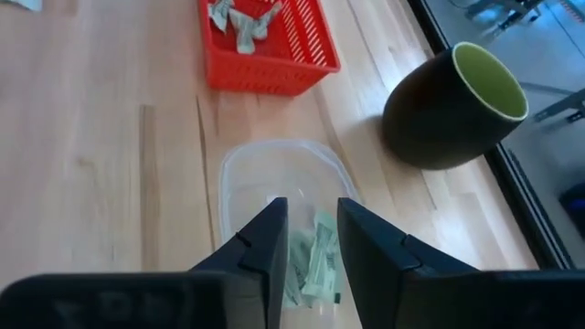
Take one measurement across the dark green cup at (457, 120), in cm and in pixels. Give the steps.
True size ≈ 9.4 cm
Opposite edges: (417, 67), (482, 153)
Size in the image = sqrt((482 - 417)^2 + (153 - 67)^2) = 108 px
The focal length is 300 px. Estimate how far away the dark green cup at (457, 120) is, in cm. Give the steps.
Depth = focal length * true size / size in the image = 300 * 9.4 / 108 = 26.1 cm
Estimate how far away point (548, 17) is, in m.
3.610
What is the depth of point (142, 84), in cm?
23.4
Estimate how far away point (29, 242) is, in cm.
16.5
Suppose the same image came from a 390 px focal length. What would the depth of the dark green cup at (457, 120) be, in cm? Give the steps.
Depth = focal length * true size / size in the image = 390 * 9.4 / 108 = 33.9 cm
